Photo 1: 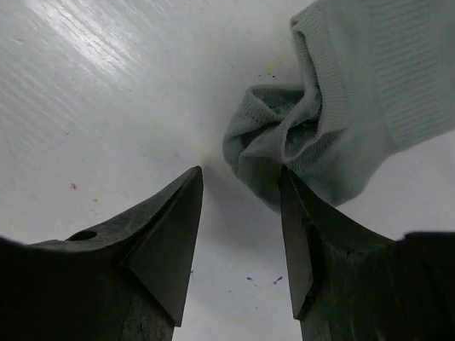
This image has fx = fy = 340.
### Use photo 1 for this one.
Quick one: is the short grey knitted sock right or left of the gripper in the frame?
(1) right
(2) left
(1)

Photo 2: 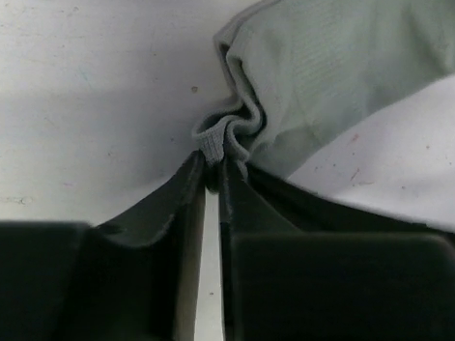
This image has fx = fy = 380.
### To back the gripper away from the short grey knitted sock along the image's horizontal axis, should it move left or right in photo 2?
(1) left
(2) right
(1)

